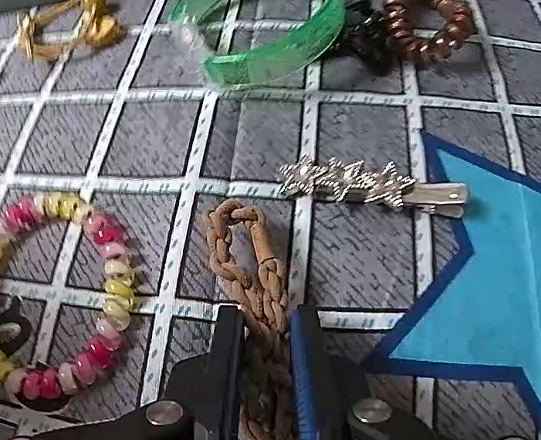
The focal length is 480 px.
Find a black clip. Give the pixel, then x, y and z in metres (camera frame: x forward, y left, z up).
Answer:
(363, 39), at (0.176, -0.037, 0.071)

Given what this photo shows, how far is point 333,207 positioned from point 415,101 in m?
0.058

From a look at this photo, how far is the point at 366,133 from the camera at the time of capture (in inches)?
6.65

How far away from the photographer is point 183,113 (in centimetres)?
17.7

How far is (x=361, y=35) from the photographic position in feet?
0.576

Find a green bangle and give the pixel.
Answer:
(267, 16)

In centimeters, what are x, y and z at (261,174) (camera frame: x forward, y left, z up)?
(16.2, 0.3, 1.6)

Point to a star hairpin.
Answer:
[360, 179]

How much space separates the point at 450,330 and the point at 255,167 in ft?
0.275

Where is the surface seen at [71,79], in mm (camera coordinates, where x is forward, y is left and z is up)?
(193, 89, 62)

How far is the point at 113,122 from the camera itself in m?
0.179

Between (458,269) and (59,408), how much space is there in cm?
13.1

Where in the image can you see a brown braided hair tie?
(257,292)

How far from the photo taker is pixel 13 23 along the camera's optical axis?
222 mm

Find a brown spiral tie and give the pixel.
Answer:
(431, 19)

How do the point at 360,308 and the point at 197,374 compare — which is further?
the point at 360,308

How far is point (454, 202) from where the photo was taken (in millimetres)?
147

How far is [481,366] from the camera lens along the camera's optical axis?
127 millimetres

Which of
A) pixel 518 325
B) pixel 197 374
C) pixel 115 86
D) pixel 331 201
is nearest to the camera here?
pixel 197 374

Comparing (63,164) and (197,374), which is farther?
(63,164)

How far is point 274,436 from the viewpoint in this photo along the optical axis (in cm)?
11.8
